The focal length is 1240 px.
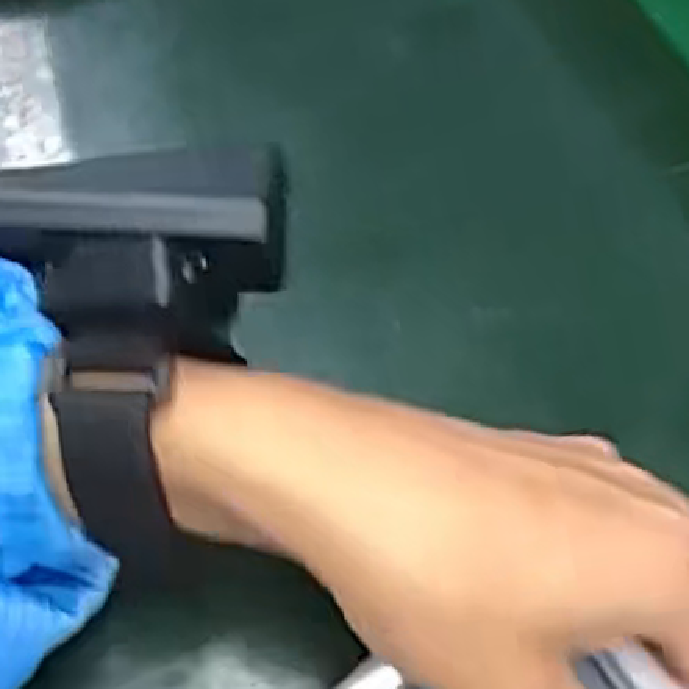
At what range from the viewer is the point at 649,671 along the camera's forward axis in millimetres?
298

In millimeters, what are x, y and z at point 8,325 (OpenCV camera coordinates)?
(-76, -4, 276)

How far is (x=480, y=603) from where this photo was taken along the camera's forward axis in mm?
263

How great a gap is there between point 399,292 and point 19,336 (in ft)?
0.442

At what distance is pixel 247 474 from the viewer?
26.2 centimetres

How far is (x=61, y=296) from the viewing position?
0.269 m

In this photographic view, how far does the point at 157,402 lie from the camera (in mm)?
268

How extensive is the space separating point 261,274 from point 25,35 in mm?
210

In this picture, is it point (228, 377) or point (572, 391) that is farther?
point (572, 391)

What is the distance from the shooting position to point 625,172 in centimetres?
39.5

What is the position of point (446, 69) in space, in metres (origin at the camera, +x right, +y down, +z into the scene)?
(0.035, -0.095, 0.426)

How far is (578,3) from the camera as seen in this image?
0.432 meters

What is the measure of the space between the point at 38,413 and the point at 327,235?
14.0 cm

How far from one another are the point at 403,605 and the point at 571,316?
0.440 ft

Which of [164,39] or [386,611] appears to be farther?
[164,39]

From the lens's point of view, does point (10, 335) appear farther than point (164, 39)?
No

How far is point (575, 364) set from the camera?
36.5 cm

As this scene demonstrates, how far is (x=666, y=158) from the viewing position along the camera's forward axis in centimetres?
39.9

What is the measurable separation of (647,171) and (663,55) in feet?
0.166

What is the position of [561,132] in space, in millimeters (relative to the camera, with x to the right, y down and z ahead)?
(71, -70, 406)

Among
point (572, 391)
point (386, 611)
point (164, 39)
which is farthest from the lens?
point (164, 39)

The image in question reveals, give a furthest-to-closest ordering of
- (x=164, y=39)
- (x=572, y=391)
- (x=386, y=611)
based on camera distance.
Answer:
(x=164, y=39) → (x=572, y=391) → (x=386, y=611)
